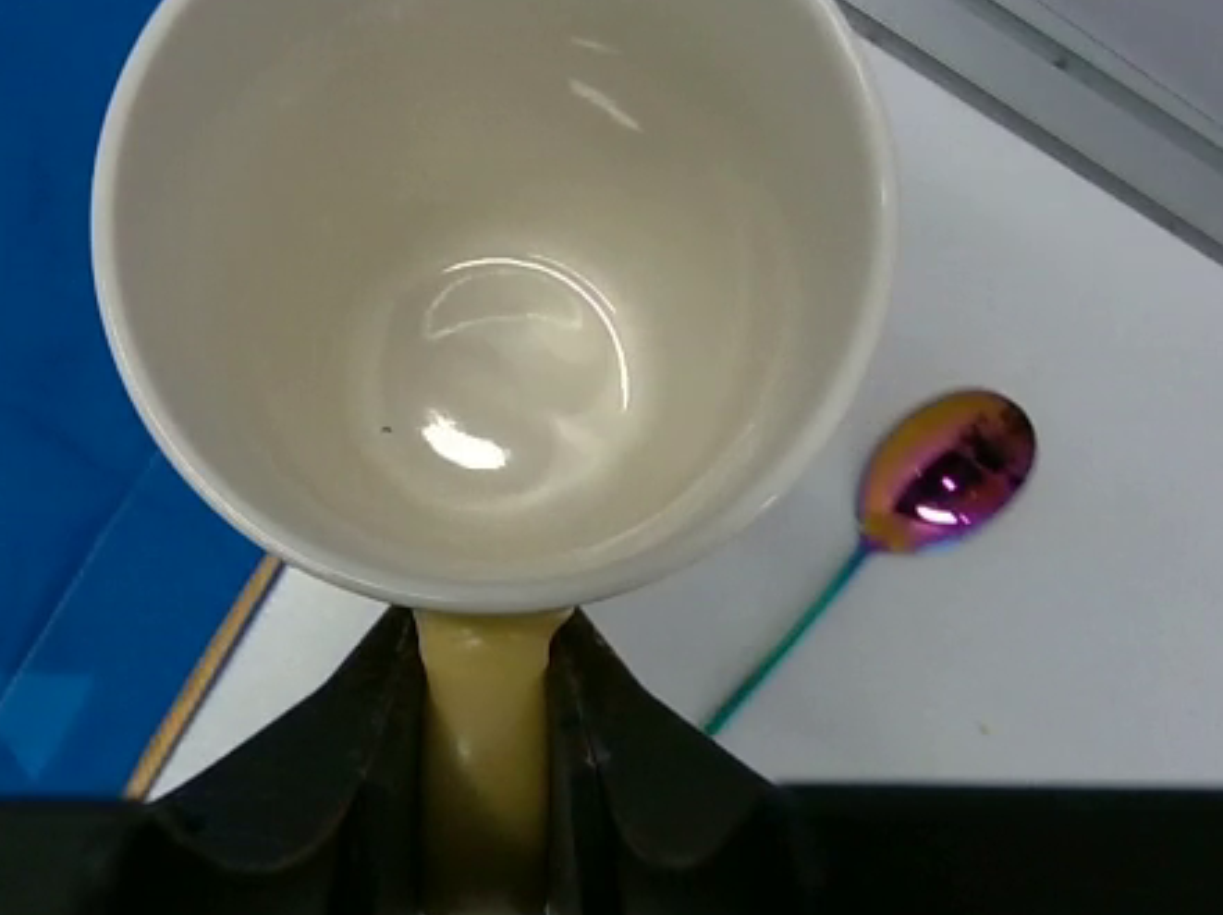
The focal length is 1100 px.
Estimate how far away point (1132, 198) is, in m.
0.34
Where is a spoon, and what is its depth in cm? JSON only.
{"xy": [958, 456], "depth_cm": 30.3}
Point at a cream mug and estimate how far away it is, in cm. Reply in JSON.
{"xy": [497, 178], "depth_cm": 14.1}
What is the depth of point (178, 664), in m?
0.30
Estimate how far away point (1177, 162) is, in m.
0.34
